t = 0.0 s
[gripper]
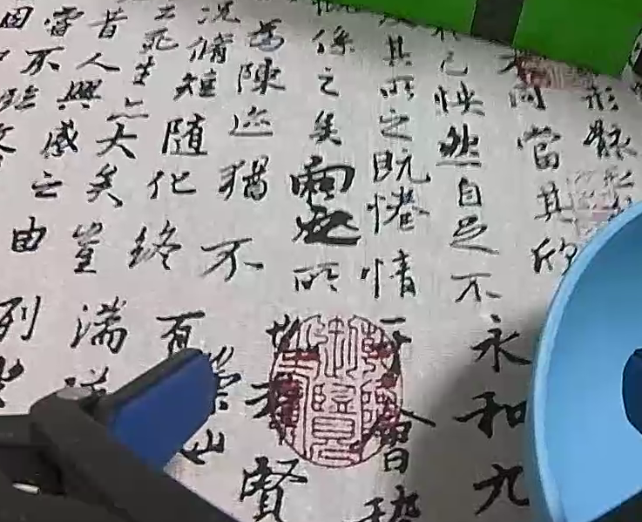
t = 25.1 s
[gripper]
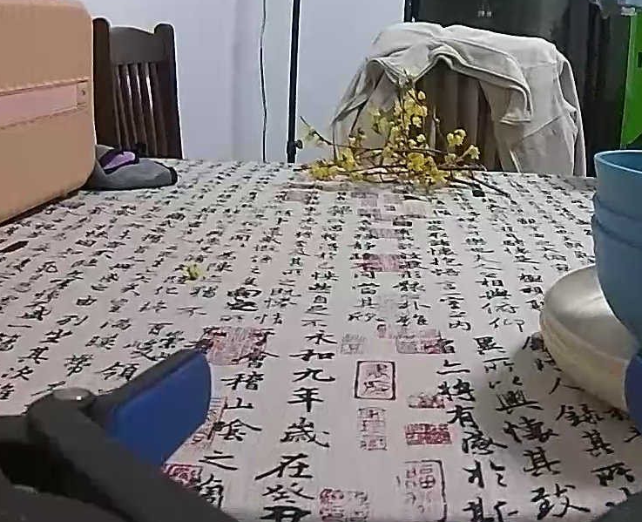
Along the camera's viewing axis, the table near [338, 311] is 48.2cm out.
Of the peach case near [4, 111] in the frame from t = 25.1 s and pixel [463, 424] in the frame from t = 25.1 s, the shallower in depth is pixel [463, 424] in the frame from t = 25.1 s.
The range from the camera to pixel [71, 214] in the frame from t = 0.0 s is 25.5cm.
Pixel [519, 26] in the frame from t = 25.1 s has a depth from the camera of 230.9cm.
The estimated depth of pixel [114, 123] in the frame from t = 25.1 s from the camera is 117.5cm.
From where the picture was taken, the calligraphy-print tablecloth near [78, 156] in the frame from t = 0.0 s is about 27.1cm away.
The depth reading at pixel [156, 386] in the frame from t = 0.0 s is 12.3cm.
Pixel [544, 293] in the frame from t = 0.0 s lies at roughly 23.6cm from the camera.
